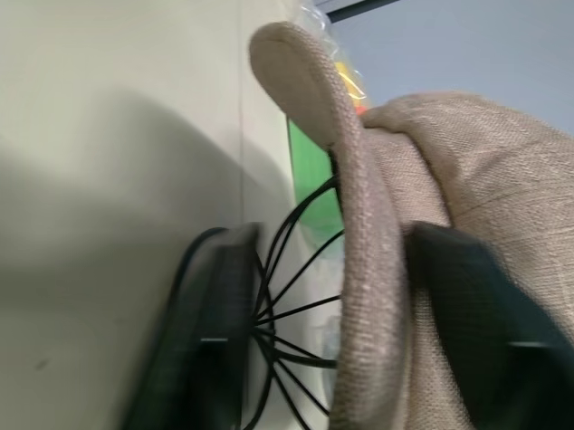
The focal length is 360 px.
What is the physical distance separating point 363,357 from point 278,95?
0.081m

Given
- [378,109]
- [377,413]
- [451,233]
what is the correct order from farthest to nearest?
[378,109] > [451,233] > [377,413]

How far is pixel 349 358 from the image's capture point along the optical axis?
62mm

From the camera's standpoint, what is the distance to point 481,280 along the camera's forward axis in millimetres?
67

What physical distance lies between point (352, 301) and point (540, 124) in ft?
0.329

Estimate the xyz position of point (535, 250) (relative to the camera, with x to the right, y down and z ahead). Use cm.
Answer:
(6.4, 0.9, 9.2)

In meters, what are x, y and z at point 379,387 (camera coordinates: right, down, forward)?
(0.016, 0.031, 0.063)

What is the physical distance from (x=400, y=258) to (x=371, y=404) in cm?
3.5

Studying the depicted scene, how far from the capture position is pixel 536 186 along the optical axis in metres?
0.097

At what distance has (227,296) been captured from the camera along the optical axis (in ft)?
0.220

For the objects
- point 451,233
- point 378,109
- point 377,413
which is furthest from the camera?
point 378,109

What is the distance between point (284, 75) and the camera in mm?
97

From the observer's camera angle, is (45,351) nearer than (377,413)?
No

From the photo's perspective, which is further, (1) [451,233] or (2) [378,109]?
(2) [378,109]

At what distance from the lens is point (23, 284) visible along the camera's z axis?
0.366 feet

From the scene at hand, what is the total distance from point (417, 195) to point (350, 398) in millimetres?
68

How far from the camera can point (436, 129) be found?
116 mm

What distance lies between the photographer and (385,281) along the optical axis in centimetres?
7.1

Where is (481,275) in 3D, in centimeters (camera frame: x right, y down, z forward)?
(3.7, 1.2, 6.9)

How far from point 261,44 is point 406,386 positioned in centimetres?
9.5

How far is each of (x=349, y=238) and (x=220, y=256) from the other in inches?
1.08

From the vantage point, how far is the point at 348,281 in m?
0.065

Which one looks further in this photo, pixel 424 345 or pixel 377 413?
pixel 424 345
